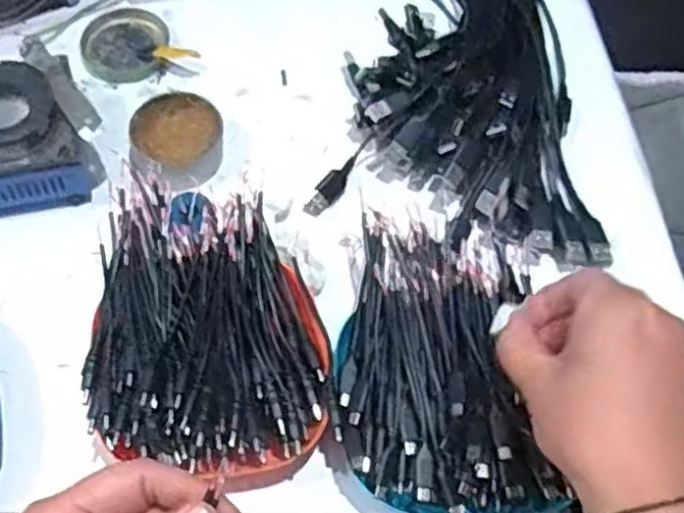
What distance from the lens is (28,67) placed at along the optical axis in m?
0.490

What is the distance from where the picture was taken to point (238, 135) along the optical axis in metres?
0.544

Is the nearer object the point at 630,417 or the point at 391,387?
the point at 630,417

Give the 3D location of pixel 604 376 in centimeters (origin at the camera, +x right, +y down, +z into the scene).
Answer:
(10.7, 5.2, 33.3)

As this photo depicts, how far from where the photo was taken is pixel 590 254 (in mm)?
506

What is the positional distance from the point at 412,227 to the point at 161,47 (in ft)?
0.818

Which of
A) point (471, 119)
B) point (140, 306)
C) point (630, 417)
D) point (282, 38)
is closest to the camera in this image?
point (630, 417)

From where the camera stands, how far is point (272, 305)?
17.45 inches

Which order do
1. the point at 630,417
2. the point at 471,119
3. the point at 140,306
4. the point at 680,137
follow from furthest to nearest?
1. the point at 680,137
2. the point at 471,119
3. the point at 140,306
4. the point at 630,417

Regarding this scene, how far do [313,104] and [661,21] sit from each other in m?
0.678

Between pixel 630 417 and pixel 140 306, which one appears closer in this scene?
pixel 630 417

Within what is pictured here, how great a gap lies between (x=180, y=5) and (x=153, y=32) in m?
0.038

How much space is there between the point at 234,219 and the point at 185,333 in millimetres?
84

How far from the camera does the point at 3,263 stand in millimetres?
477

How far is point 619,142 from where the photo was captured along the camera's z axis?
57.1 centimetres

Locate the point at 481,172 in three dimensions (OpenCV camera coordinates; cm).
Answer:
(8.6, -5.1, 51.9)

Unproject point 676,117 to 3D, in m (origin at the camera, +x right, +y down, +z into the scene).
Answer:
(0.394, -0.160, 1.023)

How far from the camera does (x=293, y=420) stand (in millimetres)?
402

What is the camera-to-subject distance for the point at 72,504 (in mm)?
261

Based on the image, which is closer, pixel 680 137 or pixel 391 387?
pixel 391 387

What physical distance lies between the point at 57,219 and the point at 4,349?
0.098 m

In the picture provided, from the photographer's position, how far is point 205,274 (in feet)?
1.435

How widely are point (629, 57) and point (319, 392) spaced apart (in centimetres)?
85.3
